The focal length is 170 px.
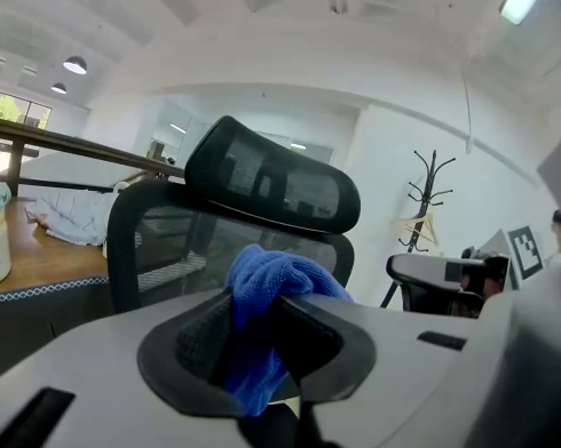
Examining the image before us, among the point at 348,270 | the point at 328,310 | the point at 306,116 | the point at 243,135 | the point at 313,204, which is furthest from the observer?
the point at 306,116

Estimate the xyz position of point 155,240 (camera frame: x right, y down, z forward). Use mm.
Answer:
(-181, 28, 214)

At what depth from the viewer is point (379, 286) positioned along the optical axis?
55.21 inches

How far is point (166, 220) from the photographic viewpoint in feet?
0.724

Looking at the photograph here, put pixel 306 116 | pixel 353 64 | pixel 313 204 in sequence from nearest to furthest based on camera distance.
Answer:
pixel 313 204
pixel 353 64
pixel 306 116

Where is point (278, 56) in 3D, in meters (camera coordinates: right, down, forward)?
(0.051, -1.826, 1.409)

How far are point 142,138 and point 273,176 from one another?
373.9cm

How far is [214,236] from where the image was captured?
0.889 ft

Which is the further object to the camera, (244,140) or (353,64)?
(353,64)

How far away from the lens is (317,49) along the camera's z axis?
4.305ft

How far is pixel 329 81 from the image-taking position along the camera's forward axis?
4.357 ft

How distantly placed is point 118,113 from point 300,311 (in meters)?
4.745

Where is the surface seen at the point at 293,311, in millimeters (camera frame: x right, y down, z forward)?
(7, 42, 81)

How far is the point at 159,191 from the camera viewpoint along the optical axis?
209 millimetres

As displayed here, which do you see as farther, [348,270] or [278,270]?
[348,270]

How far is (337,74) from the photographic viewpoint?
1302 millimetres

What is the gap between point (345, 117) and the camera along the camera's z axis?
3041 mm

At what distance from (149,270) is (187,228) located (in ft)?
0.291

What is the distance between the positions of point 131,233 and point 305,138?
3628mm

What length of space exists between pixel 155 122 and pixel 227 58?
2.089 meters

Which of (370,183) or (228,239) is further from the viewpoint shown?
(370,183)

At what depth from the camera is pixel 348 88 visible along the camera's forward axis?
1.294 metres

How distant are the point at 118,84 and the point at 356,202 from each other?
5.380 meters
